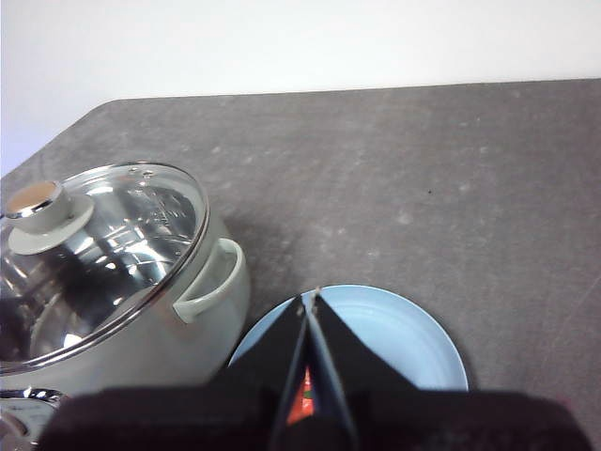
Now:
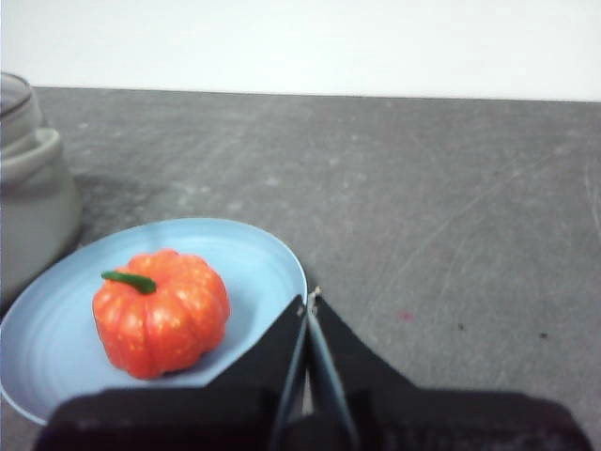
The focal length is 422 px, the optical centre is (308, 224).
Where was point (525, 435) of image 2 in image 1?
on the gripper
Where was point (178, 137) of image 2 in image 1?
[304, 161]
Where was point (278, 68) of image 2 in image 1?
[390, 61]
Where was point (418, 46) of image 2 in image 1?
[552, 26]
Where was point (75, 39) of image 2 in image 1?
[191, 53]
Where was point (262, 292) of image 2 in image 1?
[419, 366]
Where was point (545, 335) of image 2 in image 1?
out of view
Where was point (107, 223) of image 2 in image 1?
[265, 276]
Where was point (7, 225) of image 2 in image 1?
[213, 328]
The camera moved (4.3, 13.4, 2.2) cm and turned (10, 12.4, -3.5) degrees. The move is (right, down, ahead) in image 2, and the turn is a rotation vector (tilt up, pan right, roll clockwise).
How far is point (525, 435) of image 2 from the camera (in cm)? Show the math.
In image 1: it moves with the camera, so can't triangulate
Depth by eye ~ 5.3 cm
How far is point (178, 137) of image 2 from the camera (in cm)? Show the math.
In image 1: (304, 161)
Lens distortion: small
Corrected for the turn = (304, 161) rotated by (-10, -12.4, 3.5) degrees = (213, 232)
Disparity in y = 232 - 137 = 95 px
Pixels from centre = 232 - 224 = 8 px
Depth = (focal length * move down - pixels from centre * move ahead) / disparity = (422 * 13.4 - 8 * 2.2) / 95 = (5654.8 - 17.6) / 95 = 5637.2 / 95 = 59.3 cm
